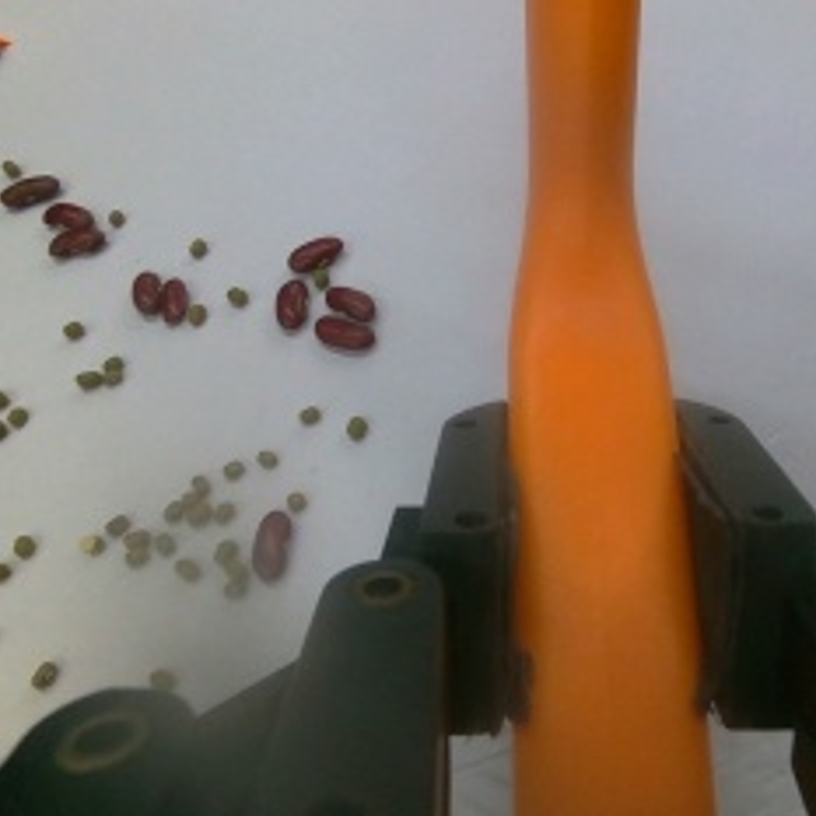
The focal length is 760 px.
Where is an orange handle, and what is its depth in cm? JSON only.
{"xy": [614, 779], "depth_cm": 7.0}
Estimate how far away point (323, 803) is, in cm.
4.7
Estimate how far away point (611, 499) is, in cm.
8.5
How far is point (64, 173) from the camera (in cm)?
24.2
